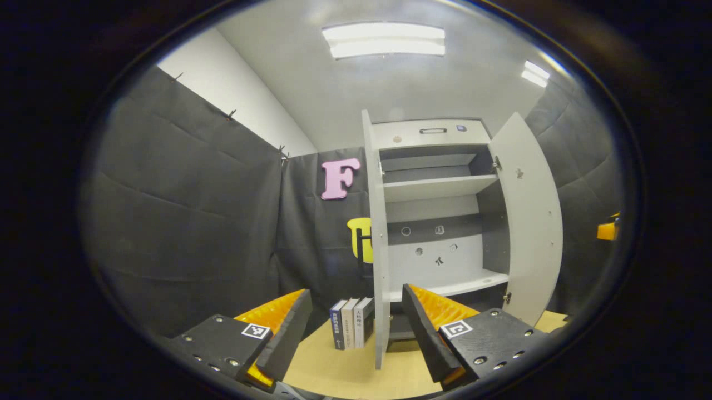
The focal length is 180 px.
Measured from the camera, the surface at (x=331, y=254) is 104.9 cm away.
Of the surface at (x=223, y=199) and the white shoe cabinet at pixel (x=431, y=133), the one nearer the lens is the white shoe cabinet at pixel (x=431, y=133).
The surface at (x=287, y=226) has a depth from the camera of 111.0 cm.
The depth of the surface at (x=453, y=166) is 80.1 cm.
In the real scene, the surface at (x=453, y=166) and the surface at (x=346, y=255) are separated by 83.9 cm, point to point.
